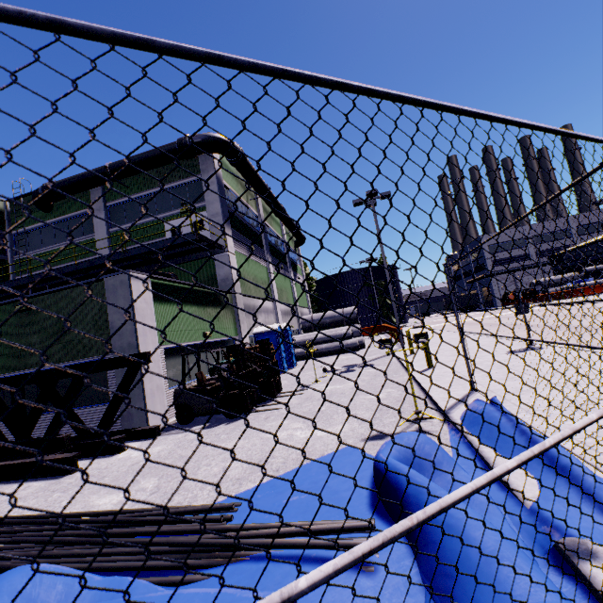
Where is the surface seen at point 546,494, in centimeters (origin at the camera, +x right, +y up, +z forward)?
(252, -198, 309)

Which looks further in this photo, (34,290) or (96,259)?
(34,290)

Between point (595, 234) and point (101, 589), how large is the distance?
82.6m

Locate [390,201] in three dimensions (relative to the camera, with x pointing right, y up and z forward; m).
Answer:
(0.35, 0.40, 1.19)

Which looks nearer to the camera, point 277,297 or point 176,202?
point 176,202

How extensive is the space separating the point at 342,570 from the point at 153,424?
1014 cm

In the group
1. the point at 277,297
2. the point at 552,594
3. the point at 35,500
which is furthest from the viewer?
the point at 277,297

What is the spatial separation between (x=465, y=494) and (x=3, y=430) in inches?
589

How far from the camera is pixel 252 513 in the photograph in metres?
3.89

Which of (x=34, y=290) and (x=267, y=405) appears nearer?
(x=267, y=405)

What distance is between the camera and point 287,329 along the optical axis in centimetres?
2008

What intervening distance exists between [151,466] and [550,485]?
6.82m

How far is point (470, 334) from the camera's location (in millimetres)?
18828

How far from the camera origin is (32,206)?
21172mm

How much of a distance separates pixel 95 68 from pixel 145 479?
22.5 ft

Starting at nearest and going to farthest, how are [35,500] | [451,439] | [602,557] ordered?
[602,557] < [451,439] < [35,500]

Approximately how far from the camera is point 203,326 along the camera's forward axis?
13.7m

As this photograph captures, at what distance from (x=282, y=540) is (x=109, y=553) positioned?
2.08m

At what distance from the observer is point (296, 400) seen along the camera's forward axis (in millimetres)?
10078

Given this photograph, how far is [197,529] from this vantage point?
11.7 feet

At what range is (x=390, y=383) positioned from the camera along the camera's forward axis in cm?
1005

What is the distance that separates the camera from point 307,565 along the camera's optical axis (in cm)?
267

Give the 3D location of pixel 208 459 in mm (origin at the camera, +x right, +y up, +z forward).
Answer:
(-1915, -3257, 6223)
